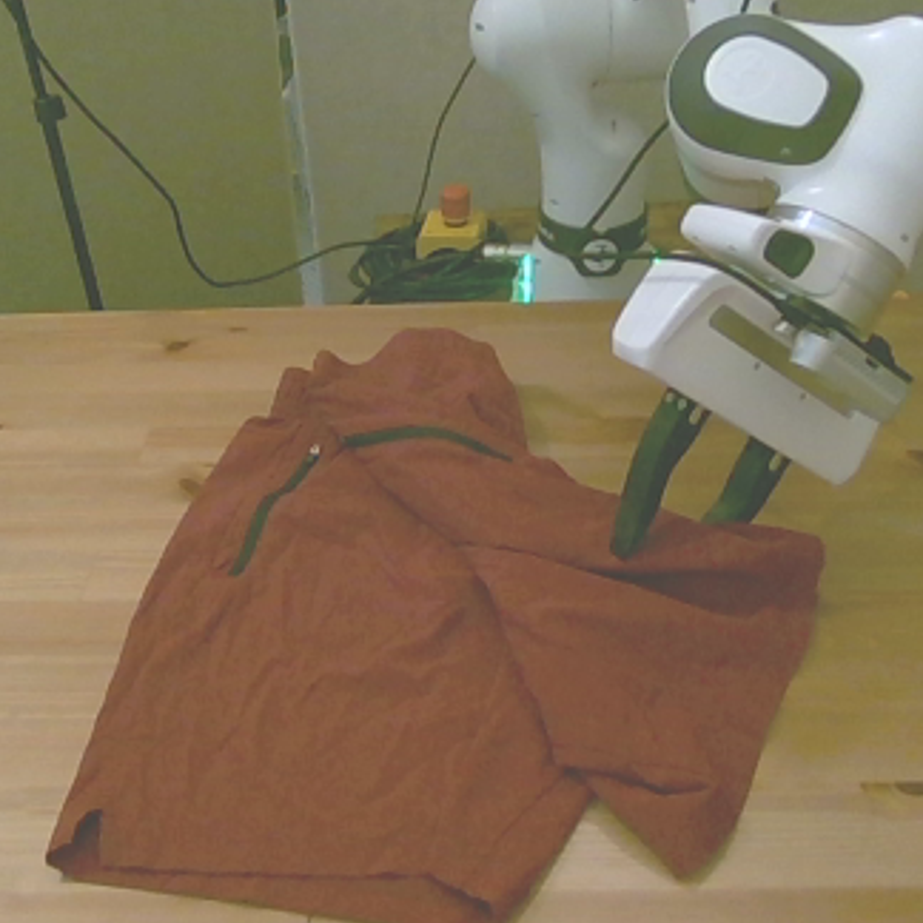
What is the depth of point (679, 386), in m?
0.621
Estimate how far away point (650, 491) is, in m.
0.641
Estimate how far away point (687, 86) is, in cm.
64.7
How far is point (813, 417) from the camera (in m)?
0.667
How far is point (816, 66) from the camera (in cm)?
61.8
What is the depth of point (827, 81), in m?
0.617
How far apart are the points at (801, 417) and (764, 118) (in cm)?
17.7
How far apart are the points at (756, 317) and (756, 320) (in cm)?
0.4
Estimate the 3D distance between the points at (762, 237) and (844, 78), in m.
0.109
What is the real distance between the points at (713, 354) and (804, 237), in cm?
8.1
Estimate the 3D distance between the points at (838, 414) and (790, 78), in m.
0.202
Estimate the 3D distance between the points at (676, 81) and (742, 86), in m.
0.041
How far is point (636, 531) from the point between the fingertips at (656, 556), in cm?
3.7
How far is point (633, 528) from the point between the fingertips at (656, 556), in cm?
4.0
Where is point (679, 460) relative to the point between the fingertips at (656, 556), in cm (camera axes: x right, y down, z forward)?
0.7, -6.1, -3.0
